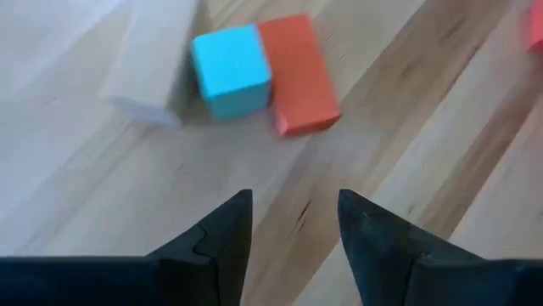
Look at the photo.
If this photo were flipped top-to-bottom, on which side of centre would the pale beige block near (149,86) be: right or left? left
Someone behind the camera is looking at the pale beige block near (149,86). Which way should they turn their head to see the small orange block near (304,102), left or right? right
